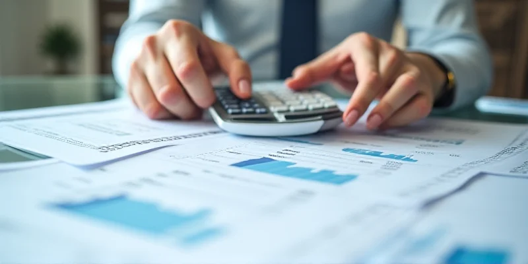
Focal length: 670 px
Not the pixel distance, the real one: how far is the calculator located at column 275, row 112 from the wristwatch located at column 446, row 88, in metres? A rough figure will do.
Roughly 0.23 m

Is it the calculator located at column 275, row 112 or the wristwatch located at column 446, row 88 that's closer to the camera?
The calculator

